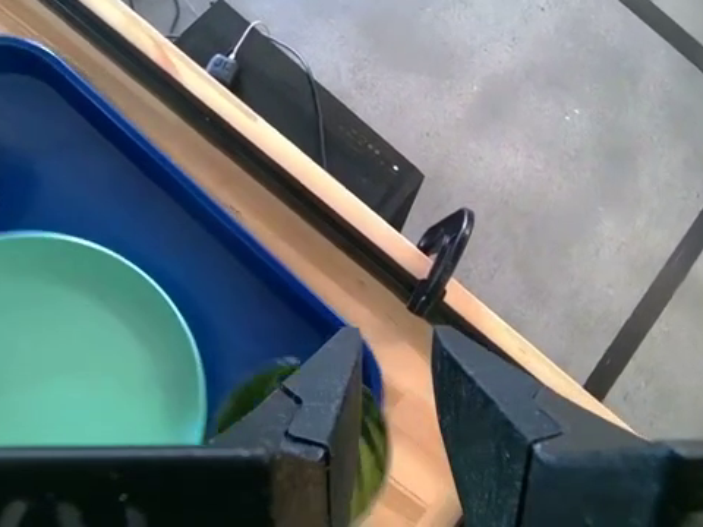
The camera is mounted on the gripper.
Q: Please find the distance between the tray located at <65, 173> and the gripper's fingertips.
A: 0.382 m, roughly.
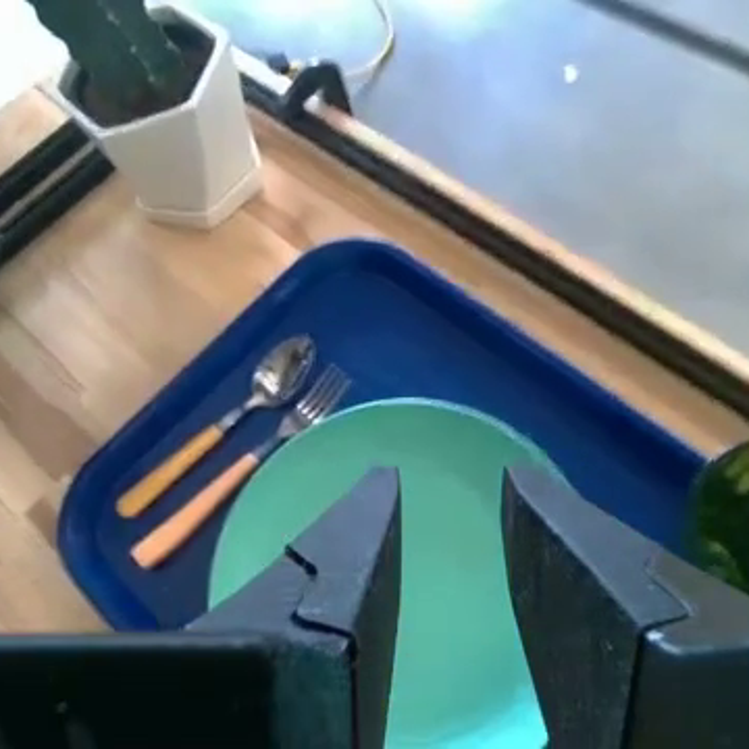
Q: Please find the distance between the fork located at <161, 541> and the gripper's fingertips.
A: 0.434 m, roughly.
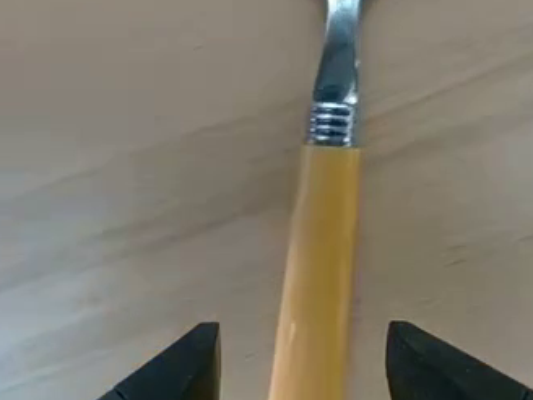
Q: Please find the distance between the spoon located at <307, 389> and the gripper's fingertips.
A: 0.024 m, roughly.
